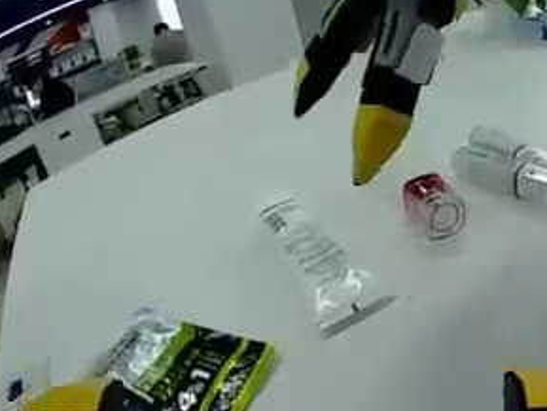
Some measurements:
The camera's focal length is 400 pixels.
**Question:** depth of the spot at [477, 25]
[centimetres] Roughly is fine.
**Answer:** About 119 centimetres from the camera.

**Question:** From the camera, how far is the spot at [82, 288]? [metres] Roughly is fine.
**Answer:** Around 0.42 metres.

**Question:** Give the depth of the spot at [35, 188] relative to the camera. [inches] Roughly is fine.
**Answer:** Close to 37 inches.

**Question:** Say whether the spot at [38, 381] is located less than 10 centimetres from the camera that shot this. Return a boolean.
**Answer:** False

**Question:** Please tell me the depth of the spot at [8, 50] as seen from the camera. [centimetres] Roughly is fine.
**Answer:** The spot at [8, 50] sits about 441 centimetres away.

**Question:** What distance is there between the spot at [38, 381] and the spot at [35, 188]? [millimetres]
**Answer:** The distance is about 795 millimetres.

